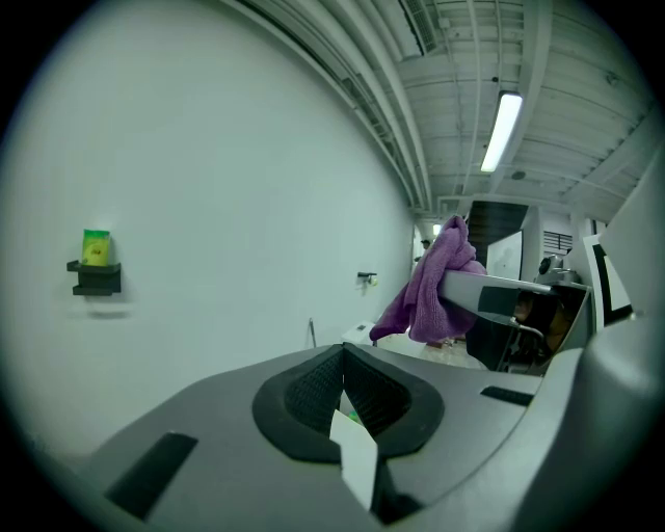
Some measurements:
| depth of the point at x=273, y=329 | 85 centimeters |
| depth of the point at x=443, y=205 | 286 centimeters |
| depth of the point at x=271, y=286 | 82 centimeters |
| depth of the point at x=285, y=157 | 76 centimeters |
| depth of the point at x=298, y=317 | 100 centimeters |
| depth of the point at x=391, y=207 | 218 centimeters |
